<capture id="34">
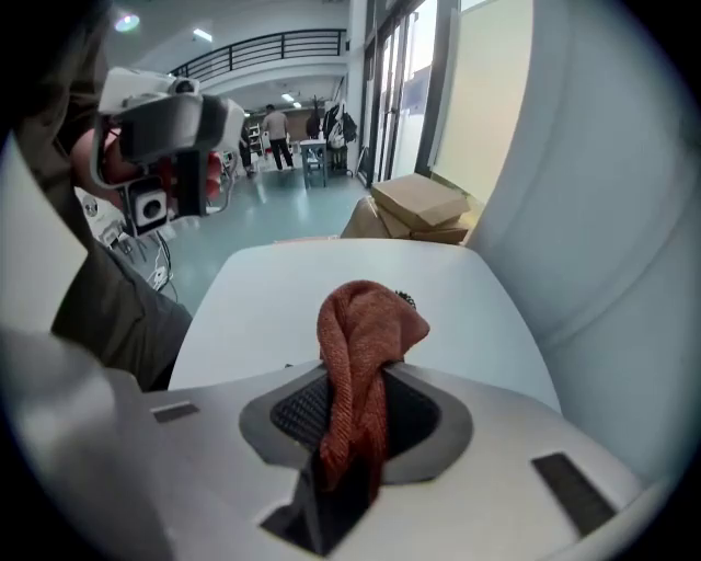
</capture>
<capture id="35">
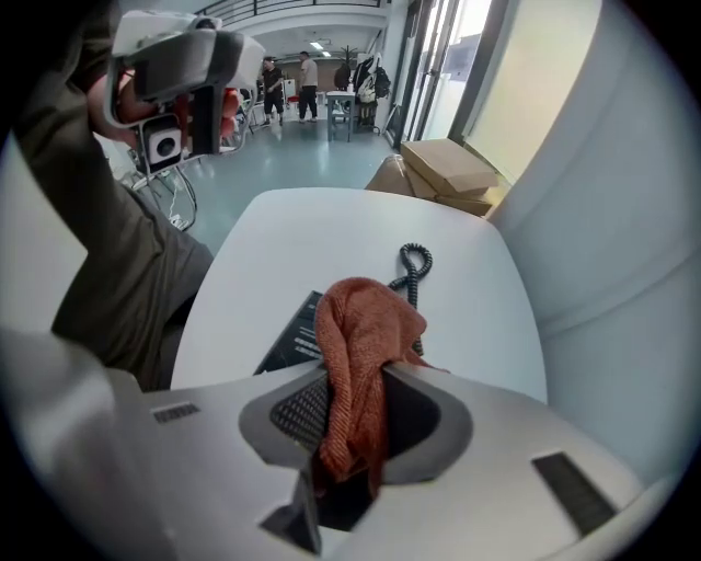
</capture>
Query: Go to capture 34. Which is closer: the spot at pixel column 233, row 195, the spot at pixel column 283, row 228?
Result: spot at pixel column 283, row 228
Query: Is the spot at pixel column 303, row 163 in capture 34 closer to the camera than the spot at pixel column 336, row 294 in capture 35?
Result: no
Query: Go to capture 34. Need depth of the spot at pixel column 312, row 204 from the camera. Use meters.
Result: 2.15
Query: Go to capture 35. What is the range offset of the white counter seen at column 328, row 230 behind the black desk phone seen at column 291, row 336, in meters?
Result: 0.13
